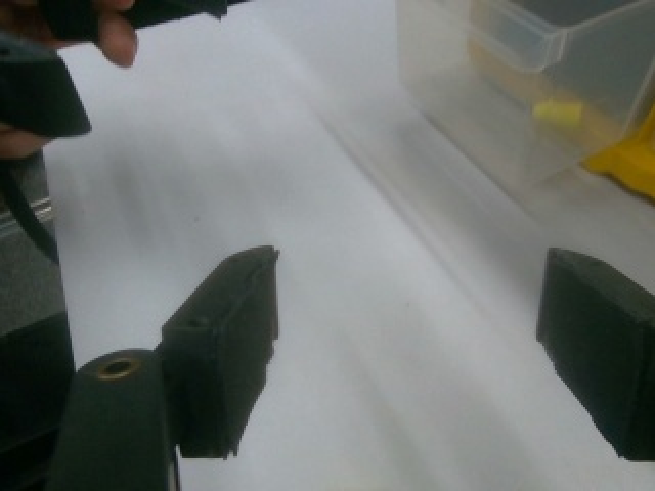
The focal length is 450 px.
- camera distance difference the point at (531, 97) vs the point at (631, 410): 10.4 centimeters.
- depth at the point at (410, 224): 23.5 centimeters.
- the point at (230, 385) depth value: 7.1 centimeters.
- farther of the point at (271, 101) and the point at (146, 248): The point at (271, 101).
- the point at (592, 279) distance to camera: 7.7 centimeters.
